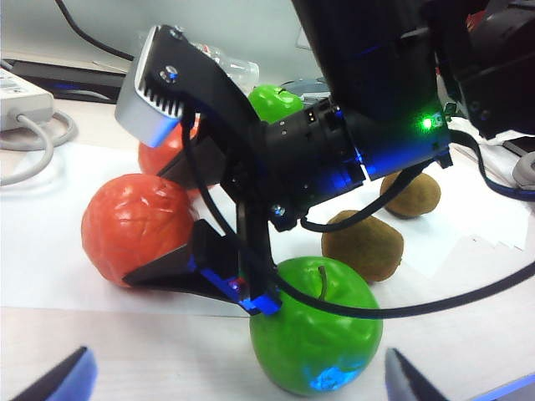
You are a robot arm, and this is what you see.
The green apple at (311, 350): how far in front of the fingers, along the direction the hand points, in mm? Along the gripper's pointing direction, the green apple at (311, 350) lies ahead of the fingertips by 74mm.
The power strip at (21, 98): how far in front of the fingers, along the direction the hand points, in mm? Along the gripper's pointing direction, the power strip at (21, 98) lies ahead of the fingertips by 291mm.
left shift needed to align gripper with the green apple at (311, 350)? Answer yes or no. no
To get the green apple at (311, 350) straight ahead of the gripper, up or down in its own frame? In the end effector's frame, the vertical direction toward the green apple at (311, 350) is down.
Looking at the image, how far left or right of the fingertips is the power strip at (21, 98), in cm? With respect to the gripper tips, the lateral displacement of the power strip at (21, 98) is 23.0cm left.
